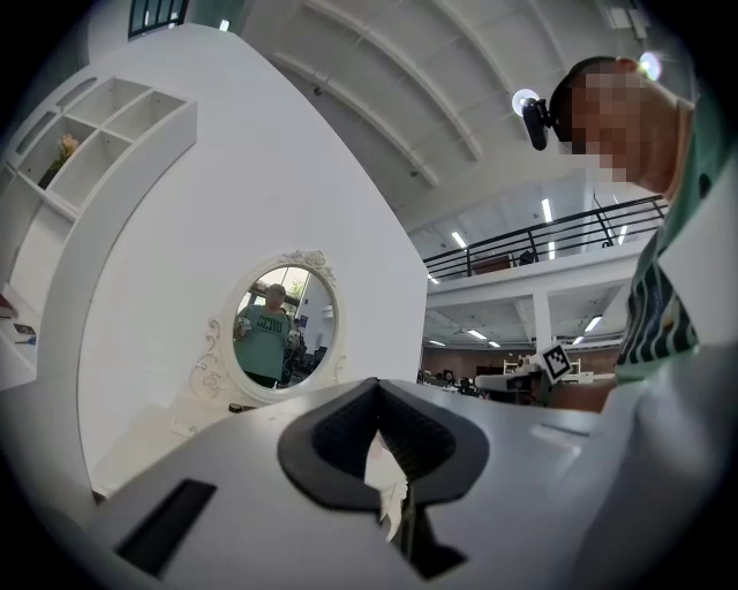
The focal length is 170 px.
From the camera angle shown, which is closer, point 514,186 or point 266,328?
point 266,328

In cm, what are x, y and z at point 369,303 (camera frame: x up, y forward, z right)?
(-5.9, 104.9, -1.1)

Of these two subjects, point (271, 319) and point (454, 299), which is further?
point (454, 299)

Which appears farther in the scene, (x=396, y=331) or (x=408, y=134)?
(x=408, y=134)

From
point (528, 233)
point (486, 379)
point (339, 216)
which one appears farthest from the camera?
point (528, 233)

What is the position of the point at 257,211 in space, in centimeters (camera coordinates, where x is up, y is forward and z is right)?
(38.9, 68.9, -53.4)

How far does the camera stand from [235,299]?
58.4cm

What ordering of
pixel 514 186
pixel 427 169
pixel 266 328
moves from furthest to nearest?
pixel 427 169 > pixel 514 186 > pixel 266 328

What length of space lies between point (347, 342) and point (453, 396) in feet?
2.828

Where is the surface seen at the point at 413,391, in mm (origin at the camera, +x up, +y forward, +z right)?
(-55, 89, 24)

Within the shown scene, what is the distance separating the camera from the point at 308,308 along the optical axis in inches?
33.07

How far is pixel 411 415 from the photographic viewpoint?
0.073 m

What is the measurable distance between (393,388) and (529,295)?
128.75 inches

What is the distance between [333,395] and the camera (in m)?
0.085

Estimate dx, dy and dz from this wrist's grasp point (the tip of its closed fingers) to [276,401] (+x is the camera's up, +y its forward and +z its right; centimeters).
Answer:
(-40.2, 50.2, -40.9)

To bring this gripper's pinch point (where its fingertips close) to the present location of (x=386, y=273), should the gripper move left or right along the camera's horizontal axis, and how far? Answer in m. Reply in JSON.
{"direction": "right", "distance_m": 0.100}

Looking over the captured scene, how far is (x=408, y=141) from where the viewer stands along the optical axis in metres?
3.744

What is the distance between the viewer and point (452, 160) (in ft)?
12.764

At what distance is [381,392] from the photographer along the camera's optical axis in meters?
0.098

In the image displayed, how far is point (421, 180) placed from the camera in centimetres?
452.2

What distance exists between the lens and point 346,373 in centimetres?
86.4

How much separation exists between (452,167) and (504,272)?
11.662 feet

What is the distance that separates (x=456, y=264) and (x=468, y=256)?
13.60 inches

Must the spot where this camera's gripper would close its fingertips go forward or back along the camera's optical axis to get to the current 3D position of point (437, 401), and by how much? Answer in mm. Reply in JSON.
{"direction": "back", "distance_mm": 36}

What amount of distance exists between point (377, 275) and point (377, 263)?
90mm

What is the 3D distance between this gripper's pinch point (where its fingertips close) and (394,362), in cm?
112.5

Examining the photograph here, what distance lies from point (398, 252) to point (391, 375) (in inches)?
35.81
